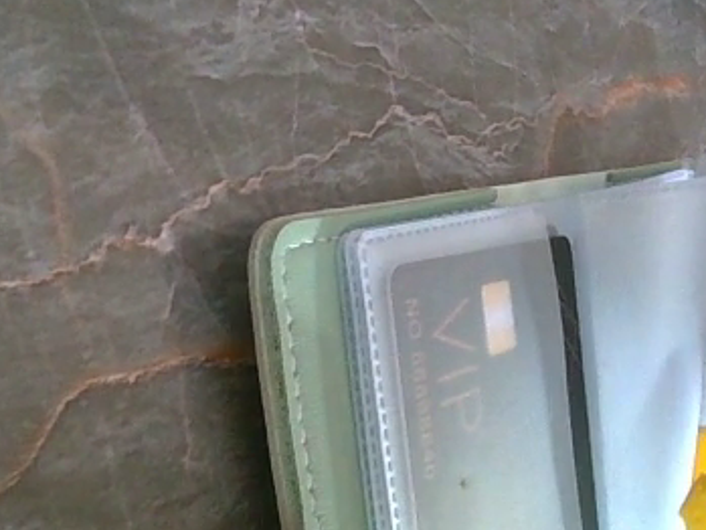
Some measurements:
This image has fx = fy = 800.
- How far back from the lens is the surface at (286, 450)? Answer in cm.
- About 9.4 cm.
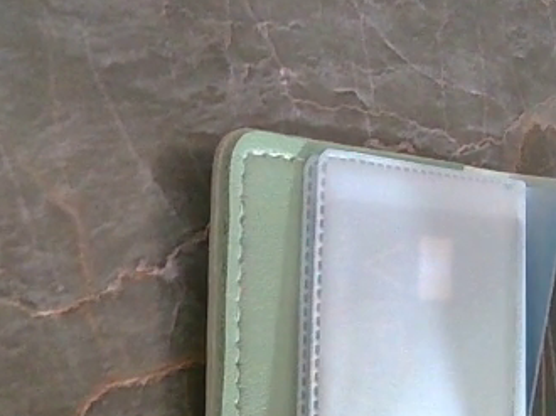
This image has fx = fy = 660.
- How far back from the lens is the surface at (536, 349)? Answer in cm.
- About 13.2 cm.
